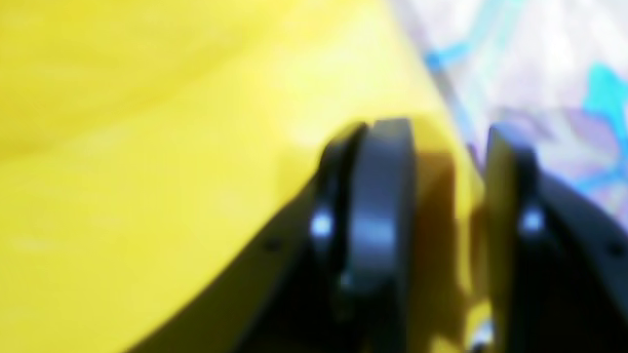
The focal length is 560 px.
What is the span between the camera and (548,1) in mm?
135

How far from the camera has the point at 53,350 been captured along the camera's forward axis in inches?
6.33

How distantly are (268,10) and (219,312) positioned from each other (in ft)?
0.309

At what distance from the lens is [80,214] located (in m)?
0.158

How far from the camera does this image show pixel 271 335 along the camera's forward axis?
74mm

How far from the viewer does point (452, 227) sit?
5.13 inches

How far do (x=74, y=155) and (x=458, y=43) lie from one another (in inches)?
3.96

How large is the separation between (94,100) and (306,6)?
58mm

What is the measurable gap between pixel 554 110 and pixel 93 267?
12.5 centimetres

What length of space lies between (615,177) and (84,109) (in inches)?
5.36

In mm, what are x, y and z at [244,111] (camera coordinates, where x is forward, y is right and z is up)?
(147, -16, 16)

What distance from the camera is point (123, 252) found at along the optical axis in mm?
157

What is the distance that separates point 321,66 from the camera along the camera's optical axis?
146 millimetres

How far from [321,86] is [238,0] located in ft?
0.097

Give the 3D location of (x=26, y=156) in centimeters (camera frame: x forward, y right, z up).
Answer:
(16.0, -6.9, 0.5)

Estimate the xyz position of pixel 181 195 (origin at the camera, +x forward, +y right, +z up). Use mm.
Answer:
(153, -32, -5)

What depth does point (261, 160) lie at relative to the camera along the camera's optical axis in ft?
0.472

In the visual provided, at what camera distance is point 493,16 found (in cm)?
13.8
